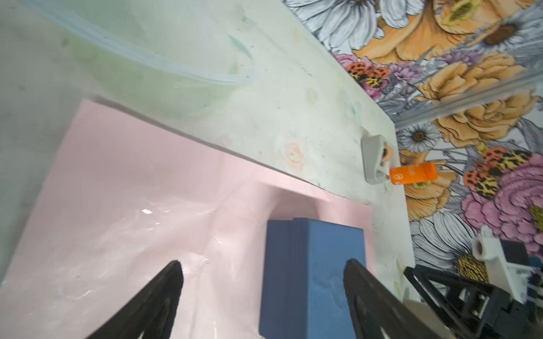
- Which way is the box seen at 311,279 from the gripper, left or right?
A: right
B: left
- A
- Report the box seen at 311,279's offset above or below the gripper's aim line in the gripper frame.
A: down by 103mm
B: up by 103mm
- A
- Along the direction of approach, how far does the box seen at 311,279 lie ahead of the tips?
A: 65mm
B: 30mm
C: 141mm
D: 305mm
- A
